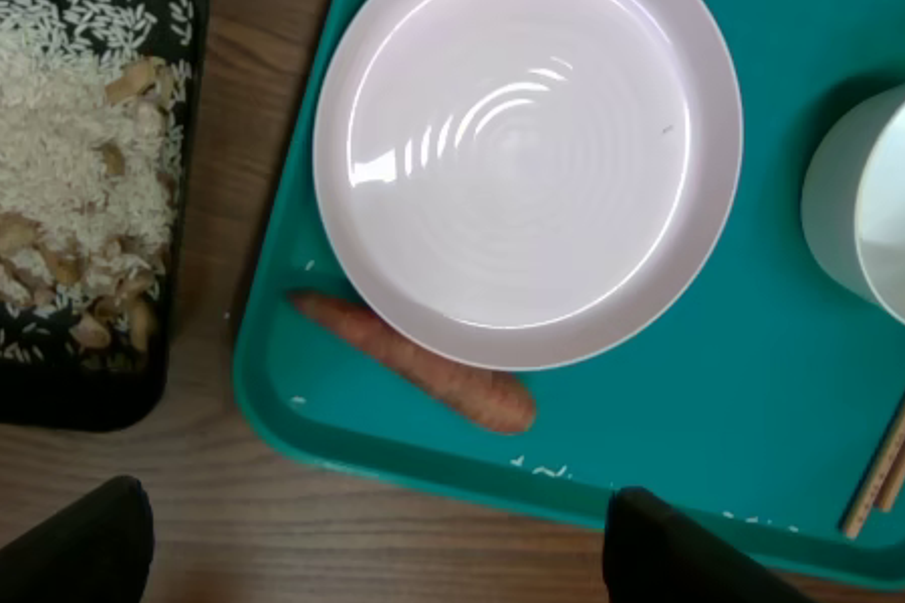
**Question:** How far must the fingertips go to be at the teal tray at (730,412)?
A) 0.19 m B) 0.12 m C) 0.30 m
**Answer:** C

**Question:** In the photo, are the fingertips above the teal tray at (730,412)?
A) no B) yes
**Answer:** A

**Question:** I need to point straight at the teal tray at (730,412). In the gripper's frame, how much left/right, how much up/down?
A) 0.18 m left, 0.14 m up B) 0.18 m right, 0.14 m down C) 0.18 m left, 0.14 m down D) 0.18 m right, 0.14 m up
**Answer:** B

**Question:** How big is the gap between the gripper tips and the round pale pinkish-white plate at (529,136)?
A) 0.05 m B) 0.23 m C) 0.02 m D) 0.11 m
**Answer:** B

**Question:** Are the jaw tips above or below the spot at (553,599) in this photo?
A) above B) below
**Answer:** A

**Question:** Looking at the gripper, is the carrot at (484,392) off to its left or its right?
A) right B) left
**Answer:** A

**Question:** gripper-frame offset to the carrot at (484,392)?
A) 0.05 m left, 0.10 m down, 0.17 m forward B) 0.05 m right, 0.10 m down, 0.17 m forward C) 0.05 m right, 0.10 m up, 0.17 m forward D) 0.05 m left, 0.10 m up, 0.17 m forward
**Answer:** B

